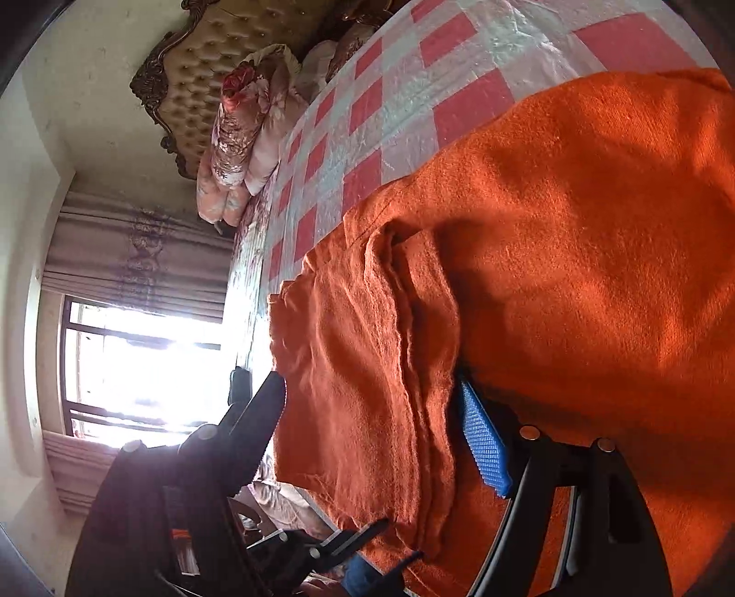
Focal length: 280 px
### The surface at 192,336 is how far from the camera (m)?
approximately 2.625 m

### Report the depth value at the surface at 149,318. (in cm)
approximately 233.0 cm

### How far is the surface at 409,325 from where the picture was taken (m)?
approximately 0.124 m

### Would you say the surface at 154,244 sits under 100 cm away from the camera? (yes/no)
no

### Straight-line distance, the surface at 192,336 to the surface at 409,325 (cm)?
approximately 318.1 cm

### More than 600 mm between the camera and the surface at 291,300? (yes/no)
no

